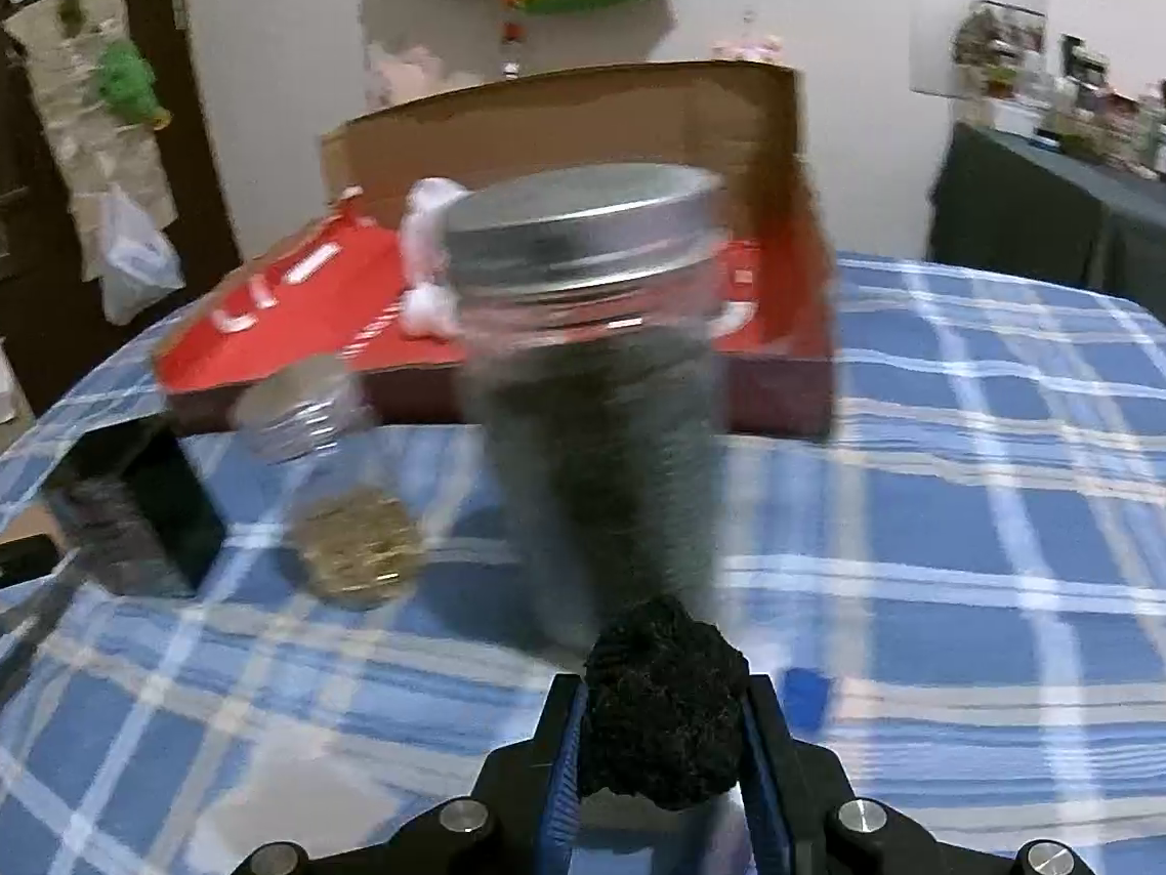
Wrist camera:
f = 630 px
Between the black pom at [664, 677] and the cardboard box at [726, 118], the distance is 42 centimeters.
In this image, the depth of the black pom at [664, 677] is roughly 11 centimeters.
The black pom at [664, 677] has a width of 3 centimeters.
